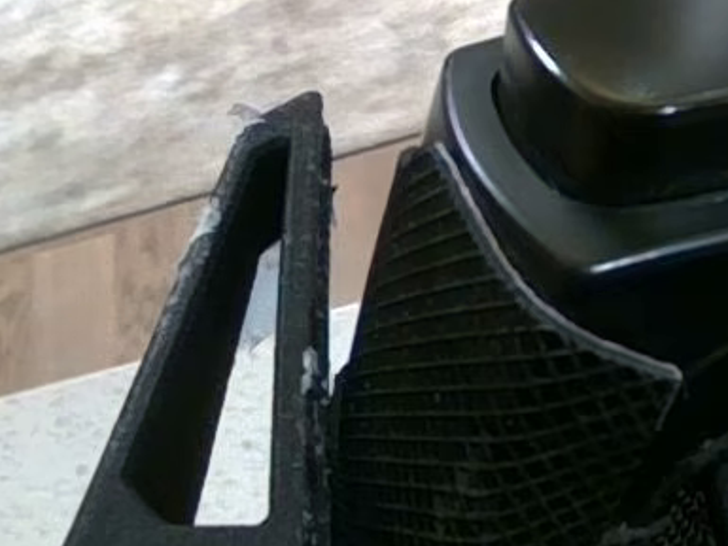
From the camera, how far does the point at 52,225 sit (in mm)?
1859

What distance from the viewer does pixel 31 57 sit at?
87.07 inches

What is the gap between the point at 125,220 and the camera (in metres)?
1.83

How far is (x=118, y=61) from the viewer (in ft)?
7.05
